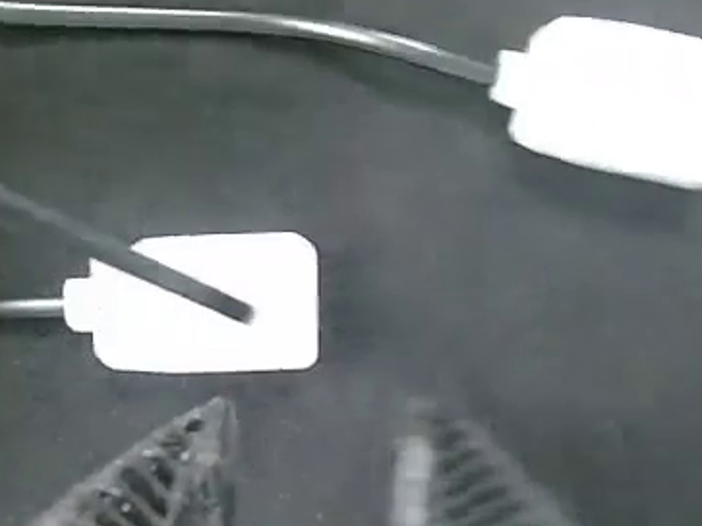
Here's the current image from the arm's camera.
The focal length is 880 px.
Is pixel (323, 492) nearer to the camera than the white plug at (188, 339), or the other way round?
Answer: the white plug at (188, 339)
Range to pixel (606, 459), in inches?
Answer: 9.0 inches
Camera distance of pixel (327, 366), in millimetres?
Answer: 218 millimetres
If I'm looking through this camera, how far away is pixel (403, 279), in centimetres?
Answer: 21.9 centimetres
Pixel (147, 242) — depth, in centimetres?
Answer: 20.0 centimetres
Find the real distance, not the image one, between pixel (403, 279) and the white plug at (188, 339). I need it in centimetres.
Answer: 5.9 centimetres
